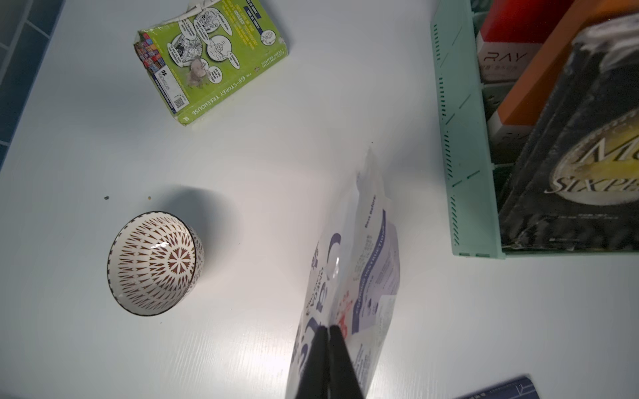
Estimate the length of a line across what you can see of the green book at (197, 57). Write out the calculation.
Actual size ≈ 18.7 cm
Opposite edges: (154, 82), (268, 17)
Size in pixels = √((268 - 154)² + (82 - 17)²) = 131 px
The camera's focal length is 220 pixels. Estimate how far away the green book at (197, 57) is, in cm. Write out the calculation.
Distance from the camera = focal length × actual size / size in pixels = 220 × 18.7 / 131 = 31.4 cm
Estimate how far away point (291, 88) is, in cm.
34.7
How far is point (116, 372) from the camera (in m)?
0.306
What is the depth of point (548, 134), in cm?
16.3
